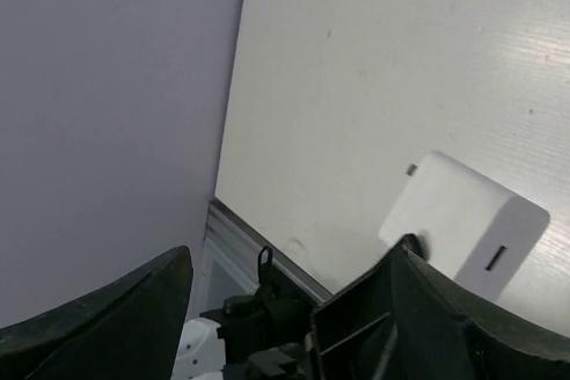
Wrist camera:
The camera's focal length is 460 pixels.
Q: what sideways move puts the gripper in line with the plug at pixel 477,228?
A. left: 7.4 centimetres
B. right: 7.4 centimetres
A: B
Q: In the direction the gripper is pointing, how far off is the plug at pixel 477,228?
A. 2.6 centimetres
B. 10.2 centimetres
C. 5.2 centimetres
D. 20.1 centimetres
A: A
